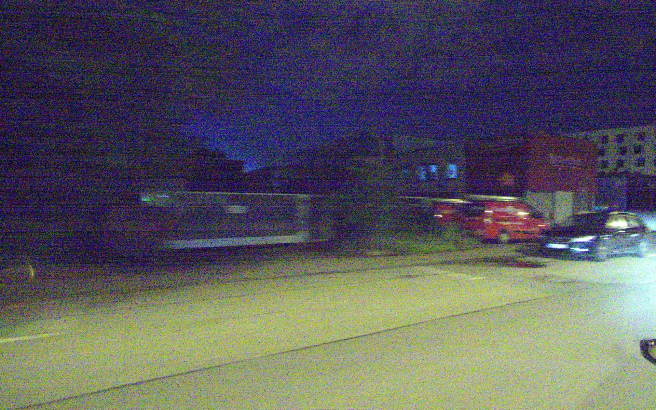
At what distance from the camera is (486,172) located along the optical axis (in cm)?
2744

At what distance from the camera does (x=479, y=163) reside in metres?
28.0

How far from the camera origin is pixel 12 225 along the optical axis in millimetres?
7475

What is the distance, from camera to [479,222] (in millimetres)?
15509

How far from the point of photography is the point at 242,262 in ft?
27.3

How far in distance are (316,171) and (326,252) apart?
41088 mm

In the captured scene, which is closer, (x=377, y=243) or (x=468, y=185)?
(x=377, y=243)

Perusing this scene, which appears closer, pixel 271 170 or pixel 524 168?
pixel 524 168

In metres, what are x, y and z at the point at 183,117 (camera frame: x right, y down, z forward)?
(-4.58, -2.71, 10.51)

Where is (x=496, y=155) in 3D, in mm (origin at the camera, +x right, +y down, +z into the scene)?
(13174, -3923, 26612)

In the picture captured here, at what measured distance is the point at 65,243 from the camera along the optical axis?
8.35 meters

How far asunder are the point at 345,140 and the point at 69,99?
124 feet

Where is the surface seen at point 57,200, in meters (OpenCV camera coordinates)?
(-6.29, -0.17, 7.76)

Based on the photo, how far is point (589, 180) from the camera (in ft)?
96.5

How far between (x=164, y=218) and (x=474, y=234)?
43.4 ft

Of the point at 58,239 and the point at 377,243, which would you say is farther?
the point at 377,243

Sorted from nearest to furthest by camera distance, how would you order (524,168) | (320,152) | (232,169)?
(524,168) < (232,169) < (320,152)

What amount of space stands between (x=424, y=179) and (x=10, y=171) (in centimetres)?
3087

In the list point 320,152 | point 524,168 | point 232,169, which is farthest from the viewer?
point 320,152

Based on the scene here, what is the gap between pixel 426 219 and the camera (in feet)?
49.0

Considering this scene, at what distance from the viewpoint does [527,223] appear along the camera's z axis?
53.8 ft

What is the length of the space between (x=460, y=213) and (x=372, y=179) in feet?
26.5

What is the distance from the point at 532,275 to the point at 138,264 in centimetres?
887
